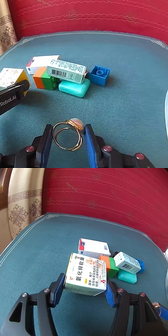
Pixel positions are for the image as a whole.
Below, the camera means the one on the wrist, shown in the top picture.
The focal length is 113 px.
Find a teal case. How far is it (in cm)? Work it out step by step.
Position in the image: (74, 87)
Edges: (61, 81), (87, 89)
Span in the image = √((87 - 61)² + (89 - 81)²) = 27 px
Actual span ≈ 4.8 cm
Depth = focal length × actual span / span in the image = 113 × 4.8 / 27 = 20.1 cm
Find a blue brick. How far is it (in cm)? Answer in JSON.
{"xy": [100, 75], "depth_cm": 19.8}
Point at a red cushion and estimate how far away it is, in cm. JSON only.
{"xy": [106, 7], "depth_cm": 40.5}
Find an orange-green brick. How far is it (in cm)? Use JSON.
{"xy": [42, 80], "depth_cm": 20.1}
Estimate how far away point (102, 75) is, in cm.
20.0
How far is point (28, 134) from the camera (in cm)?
15.8
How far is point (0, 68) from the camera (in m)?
0.324
